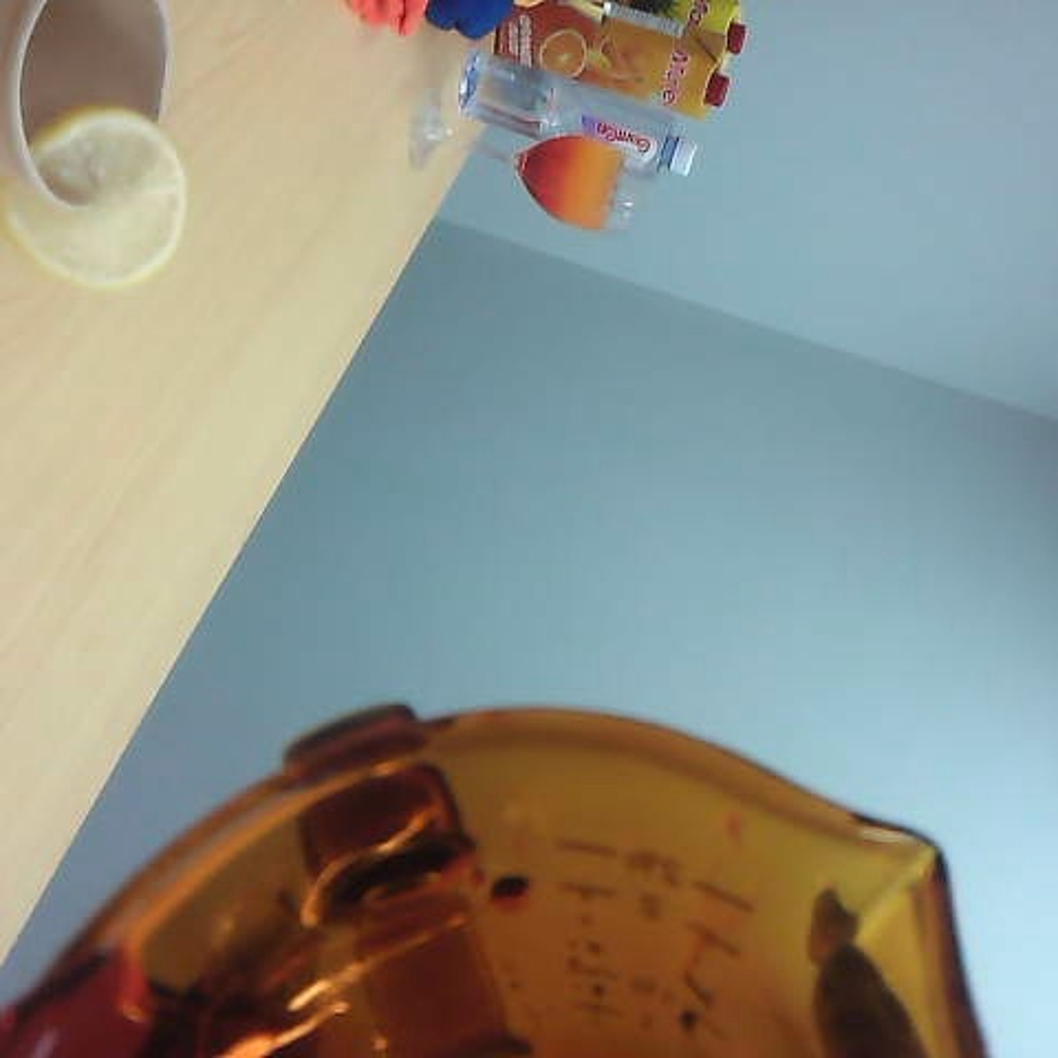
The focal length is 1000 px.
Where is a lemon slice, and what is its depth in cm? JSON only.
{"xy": [109, 159], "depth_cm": 30.3}
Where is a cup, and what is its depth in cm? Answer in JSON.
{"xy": [5, 87], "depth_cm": 25.6}
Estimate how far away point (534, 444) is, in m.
2.151
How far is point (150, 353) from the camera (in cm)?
55.1
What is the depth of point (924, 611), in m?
2.120
